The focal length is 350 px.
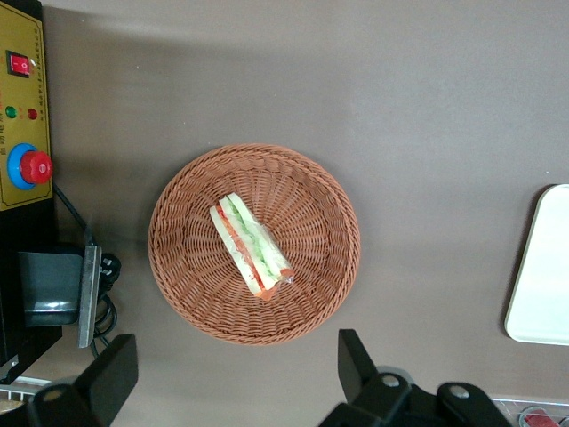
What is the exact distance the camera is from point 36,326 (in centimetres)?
48.6

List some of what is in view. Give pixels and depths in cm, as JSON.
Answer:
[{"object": "sandwich", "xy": [251, 245], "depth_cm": 44.7}, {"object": "red button", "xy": [36, 166], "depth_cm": 42.7}]

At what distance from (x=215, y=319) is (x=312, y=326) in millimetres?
148

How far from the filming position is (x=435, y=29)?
469 mm

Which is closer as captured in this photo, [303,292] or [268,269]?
[268,269]

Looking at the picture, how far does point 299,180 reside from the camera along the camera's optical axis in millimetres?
499

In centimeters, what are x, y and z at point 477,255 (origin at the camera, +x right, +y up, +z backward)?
(30.3, -6.0, -54.5)

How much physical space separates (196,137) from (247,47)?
143 mm

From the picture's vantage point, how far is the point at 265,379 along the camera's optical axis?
592 millimetres

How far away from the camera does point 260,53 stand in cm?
47.3

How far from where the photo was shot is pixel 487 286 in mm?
558

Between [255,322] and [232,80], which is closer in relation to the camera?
[232,80]

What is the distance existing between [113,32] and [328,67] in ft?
0.972

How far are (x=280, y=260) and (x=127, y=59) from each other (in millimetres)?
346

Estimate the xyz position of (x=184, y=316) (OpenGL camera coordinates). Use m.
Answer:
(-0.150, -0.144, -0.505)

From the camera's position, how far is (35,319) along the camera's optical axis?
0.470 m

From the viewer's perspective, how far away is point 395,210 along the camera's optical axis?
20.70 inches
